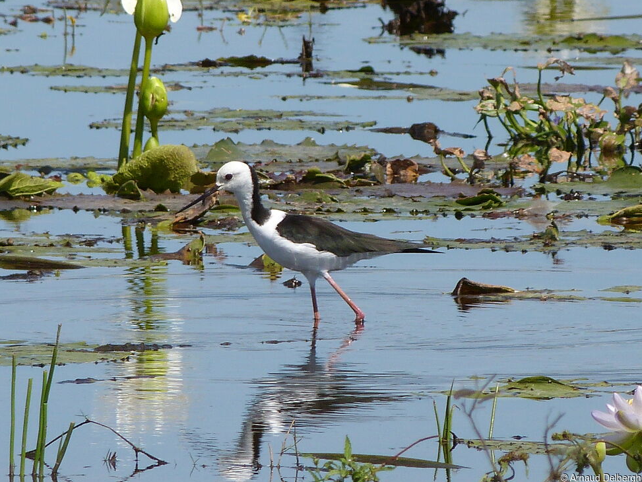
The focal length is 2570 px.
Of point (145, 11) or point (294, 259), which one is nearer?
point (294, 259)

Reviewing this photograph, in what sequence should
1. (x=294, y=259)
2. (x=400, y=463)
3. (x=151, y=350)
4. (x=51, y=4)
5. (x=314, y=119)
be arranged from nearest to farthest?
(x=400, y=463)
(x=151, y=350)
(x=294, y=259)
(x=314, y=119)
(x=51, y=4)

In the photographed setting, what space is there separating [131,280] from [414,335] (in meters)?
2.62

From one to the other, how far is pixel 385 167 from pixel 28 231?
357cm

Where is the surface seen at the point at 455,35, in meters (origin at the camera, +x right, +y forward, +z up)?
(1.74, 33.32, 2.65)

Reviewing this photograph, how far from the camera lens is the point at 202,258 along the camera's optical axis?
49.6 ft

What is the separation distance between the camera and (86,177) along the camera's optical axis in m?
19.3

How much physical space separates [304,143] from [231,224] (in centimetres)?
440

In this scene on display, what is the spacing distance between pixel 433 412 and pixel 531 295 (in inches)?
154

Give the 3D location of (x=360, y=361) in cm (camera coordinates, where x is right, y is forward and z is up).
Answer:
(17, 1102, -52)

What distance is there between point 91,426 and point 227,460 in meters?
0.86

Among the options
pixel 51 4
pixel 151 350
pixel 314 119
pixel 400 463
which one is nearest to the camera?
pixel 400 463

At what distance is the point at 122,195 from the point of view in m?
17.4

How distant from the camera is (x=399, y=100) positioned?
26.9m

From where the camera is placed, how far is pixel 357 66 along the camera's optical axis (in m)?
30.3

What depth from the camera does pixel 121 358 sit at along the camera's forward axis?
10.3 m

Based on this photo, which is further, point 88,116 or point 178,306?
point 88,116

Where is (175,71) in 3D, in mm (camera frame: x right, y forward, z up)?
(-1614, 28591, 1882)

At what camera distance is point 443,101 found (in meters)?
25.6

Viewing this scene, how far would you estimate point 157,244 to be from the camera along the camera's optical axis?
52.0 feet

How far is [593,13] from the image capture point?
40.0m

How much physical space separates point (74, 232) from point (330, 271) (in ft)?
9.84

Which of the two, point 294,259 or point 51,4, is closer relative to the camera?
point 294,259
